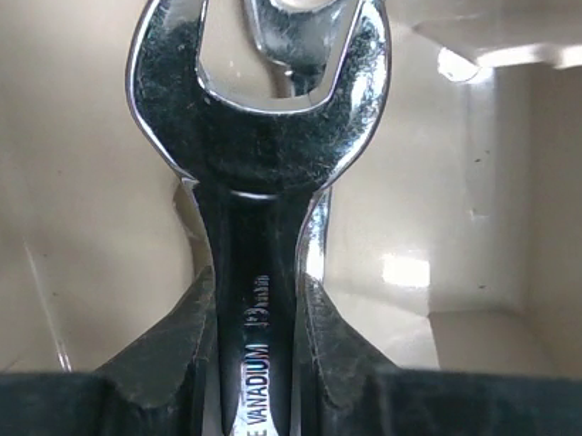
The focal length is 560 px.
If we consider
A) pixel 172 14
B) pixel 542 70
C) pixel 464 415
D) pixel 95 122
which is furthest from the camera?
pixel 95 122

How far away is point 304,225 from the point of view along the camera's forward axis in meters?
0.111

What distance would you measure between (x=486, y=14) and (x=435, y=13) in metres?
0.015

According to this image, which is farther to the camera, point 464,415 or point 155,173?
point 155,173

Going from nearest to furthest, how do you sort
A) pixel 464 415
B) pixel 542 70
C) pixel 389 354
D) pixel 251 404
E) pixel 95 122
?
1. pixel 464 415
2. pixel 251 404
3. pixel 542 70
4. pixel 95 122
5. pixel 389 354

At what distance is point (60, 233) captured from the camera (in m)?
0.207

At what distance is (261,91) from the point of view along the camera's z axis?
0.590 ft

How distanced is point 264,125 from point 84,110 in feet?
0.359

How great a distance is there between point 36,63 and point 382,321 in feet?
0.497

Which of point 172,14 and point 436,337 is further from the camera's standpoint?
point 436,337

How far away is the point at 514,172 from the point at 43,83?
16.0 cm

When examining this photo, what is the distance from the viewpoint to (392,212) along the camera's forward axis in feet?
0.626

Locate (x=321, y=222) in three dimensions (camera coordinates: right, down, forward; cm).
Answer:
(1.0, 0.1, 19.0)

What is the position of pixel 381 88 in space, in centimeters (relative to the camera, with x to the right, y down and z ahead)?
(1.7, -2.4, 10.6)

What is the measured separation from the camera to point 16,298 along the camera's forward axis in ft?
0.676

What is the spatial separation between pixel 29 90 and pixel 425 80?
131 mm

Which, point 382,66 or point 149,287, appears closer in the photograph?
point 382,66

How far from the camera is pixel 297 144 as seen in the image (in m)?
0.105

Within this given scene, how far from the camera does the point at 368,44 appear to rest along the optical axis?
0.343 feet

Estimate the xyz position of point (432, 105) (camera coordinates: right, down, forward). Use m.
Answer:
(0.044, -0.035, 0.176)

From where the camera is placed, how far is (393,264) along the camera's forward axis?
0.649ft

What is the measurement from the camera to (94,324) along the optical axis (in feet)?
0.736

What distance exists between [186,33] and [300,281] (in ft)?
0.179
